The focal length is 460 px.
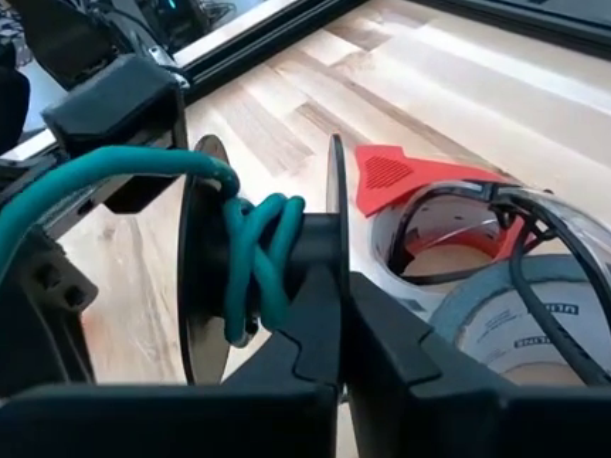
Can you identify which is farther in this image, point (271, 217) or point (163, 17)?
point (163, 17)

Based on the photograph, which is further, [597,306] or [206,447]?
[597,306]

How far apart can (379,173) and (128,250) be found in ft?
0.828

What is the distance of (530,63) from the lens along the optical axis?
401 mm

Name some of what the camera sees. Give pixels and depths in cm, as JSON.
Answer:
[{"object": "black spool", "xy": [213, 272], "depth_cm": 11.1}, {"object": "grey tape roll", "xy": [520, 332], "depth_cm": 21.5}]

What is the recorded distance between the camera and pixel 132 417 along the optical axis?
34mm

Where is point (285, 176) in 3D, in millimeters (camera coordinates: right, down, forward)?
(-18, -47, 411)

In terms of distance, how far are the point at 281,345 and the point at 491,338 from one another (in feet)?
0.545

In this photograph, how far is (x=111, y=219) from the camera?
459mm

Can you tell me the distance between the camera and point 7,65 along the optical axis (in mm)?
1849

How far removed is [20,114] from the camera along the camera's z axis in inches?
80.36

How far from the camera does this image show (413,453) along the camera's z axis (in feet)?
0.200

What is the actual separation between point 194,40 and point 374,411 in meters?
2.774

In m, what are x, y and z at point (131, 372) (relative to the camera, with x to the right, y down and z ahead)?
(-0.123, 0.101, 0.322)

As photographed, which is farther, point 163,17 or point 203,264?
point 163,17

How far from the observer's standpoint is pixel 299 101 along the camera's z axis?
487mm

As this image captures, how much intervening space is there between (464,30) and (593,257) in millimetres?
393

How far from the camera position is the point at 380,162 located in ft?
0.947
